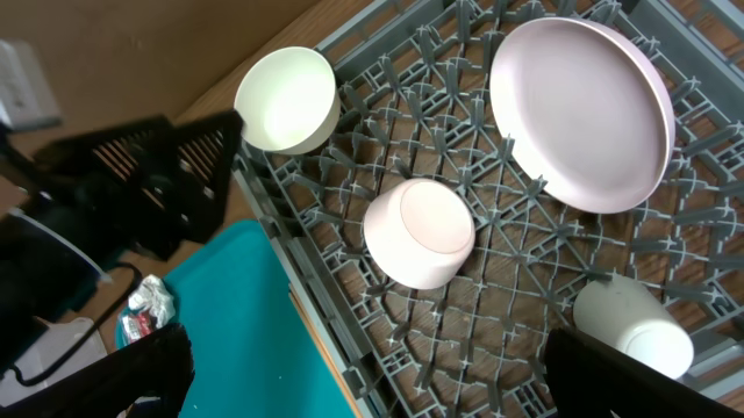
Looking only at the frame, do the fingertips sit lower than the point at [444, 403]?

No.

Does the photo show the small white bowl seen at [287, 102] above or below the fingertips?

Above.

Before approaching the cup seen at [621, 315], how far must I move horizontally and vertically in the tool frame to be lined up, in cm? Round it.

Right by 22 cm and down by 15 cm.

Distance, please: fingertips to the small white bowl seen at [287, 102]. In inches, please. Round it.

Around 14 in.

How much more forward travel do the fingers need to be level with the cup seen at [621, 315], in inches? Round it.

Around 8 in.

